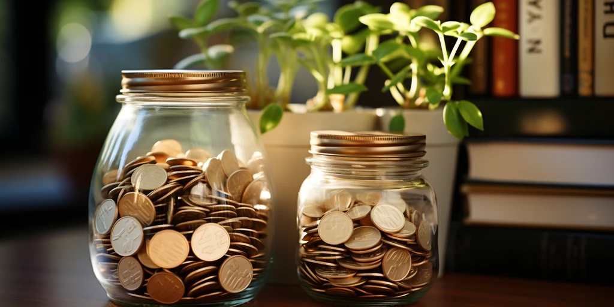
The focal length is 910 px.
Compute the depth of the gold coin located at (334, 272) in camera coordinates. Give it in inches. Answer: 19.4 inches
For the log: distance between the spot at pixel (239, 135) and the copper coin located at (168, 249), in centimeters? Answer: 9.0 centimeters
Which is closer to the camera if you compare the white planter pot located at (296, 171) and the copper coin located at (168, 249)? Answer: the copper coin
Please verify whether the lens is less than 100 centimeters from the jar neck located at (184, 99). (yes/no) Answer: yes
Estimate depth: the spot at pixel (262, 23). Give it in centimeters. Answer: 58.3 centimeters
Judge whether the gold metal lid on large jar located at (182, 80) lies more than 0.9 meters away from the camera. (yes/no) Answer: no
